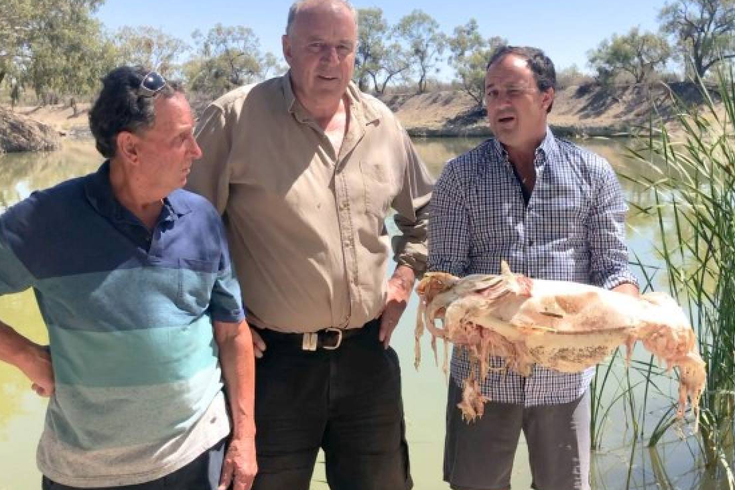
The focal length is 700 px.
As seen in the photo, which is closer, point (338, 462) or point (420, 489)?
point (338, 462)

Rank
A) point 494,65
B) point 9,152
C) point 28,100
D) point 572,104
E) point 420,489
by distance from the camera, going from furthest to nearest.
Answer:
point 28,100 → point 572,104 → point 9,152 → point 420,489 → point 494,65

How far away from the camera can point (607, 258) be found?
2233 millimetres

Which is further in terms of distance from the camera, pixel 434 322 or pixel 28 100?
pixel 28 100

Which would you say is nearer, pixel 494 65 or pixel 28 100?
pixel 494 65

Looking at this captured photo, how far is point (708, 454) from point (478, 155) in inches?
94.0

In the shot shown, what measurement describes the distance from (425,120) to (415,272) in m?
47.6

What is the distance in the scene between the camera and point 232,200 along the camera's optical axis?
2.30 metres

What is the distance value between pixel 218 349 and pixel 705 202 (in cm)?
246

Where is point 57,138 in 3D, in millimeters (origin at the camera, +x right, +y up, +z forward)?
(-14137, 4882, 31860)

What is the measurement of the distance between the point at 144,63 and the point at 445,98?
169ft

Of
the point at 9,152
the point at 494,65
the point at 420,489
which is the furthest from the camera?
the point at 9,152

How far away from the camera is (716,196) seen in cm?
322

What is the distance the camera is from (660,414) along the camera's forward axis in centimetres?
478

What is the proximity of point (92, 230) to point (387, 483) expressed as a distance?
1394 mm

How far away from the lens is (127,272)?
1.73m

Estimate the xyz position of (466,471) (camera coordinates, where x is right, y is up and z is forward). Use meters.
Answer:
(0.32, -0.74, 2.31)

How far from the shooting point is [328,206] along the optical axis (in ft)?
7.60

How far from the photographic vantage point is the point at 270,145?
229 centimetres

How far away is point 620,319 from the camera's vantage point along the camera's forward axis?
183cm

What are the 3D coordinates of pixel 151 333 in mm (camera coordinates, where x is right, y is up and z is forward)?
(-538, -221, 1744)

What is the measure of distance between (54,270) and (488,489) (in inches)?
59.1

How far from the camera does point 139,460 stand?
5.73 feet
